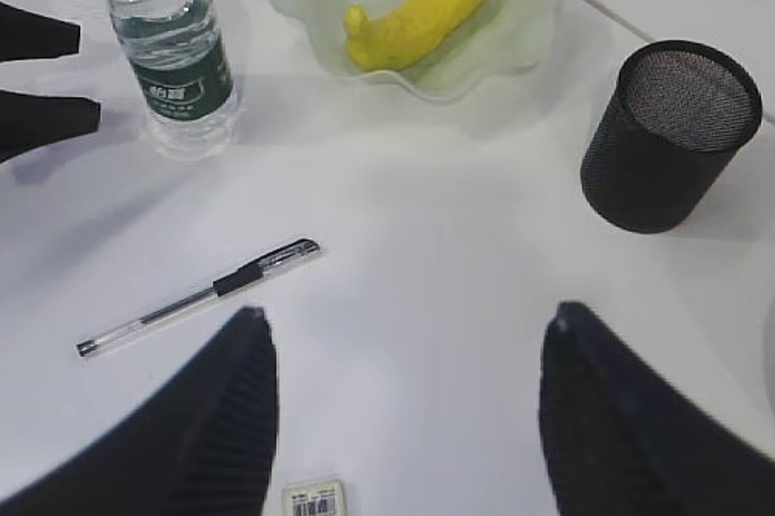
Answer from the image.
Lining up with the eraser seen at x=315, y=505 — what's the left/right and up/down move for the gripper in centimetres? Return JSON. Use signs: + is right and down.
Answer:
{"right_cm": -4.5, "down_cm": 25.8}
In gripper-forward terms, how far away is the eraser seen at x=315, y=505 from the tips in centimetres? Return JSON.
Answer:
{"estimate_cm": 19.5}
